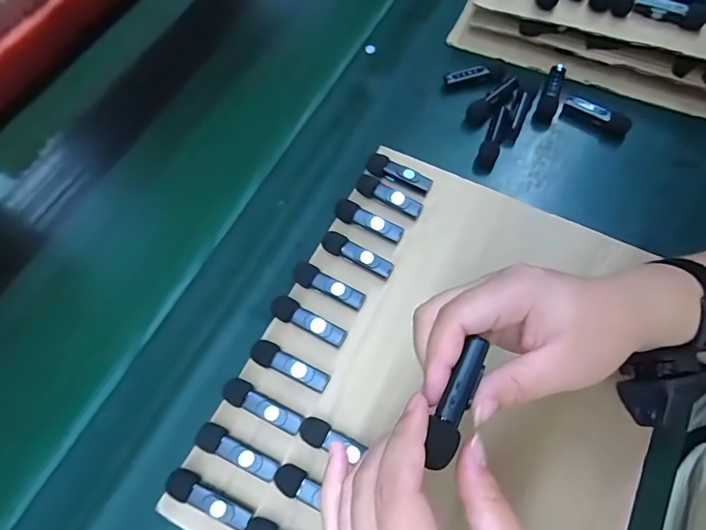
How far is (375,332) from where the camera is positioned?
1.172ft

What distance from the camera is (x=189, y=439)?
33.4 cm

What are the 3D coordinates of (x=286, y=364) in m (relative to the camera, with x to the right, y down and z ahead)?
(-0.051, 0.077, 0.344)

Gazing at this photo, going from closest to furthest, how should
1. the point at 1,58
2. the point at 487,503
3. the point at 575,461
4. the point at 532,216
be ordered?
the point at 487,503 → the point at 575,461 → the point at 532,216 → the point at 1,58

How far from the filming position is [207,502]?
30.9cm

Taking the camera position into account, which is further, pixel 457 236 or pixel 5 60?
pixel 5 60

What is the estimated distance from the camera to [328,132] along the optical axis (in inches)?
17.58

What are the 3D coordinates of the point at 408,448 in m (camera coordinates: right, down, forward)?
(0.023, 0.076, 0.182)

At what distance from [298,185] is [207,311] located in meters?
0.142

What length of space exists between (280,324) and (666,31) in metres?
0.438

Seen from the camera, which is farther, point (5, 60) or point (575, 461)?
point (5, 60)

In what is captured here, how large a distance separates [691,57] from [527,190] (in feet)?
0.617

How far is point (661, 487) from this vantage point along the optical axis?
303 millimetres

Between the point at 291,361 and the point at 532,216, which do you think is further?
the point at 532,216

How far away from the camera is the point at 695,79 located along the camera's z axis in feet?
1.302

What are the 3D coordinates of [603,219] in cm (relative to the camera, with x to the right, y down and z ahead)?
(23.6, -4.3, 40.2)

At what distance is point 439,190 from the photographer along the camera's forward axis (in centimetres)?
39.6

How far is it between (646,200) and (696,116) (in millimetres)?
103

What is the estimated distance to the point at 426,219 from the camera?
39.2 cm

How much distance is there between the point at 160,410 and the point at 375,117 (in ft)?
1.060

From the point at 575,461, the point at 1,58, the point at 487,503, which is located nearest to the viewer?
the point at 487,503

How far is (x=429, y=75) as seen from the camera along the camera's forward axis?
46.1cm

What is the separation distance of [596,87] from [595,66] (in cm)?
2.0
